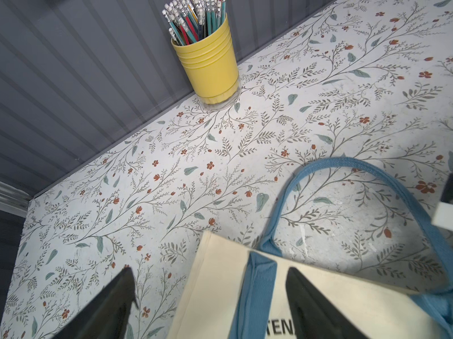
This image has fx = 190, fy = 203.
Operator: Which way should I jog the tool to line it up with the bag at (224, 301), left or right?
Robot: Right.
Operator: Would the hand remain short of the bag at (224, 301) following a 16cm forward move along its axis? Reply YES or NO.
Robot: NO.
